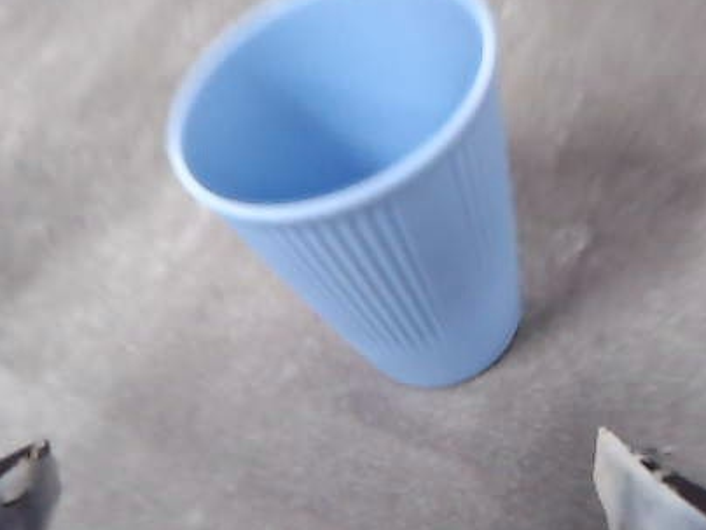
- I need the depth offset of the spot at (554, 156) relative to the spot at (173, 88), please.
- My estimate is -11.5 cm.
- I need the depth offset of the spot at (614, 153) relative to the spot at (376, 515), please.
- My estimate is 5.0 cm.
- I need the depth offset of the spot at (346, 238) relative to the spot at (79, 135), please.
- My estimate is -23.6 cm.
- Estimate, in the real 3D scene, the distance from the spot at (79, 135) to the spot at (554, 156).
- The distance is about 24.8 cm.
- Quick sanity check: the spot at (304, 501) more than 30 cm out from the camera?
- no
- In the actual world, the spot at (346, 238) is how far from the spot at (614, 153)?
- Close to 14.7 cm.
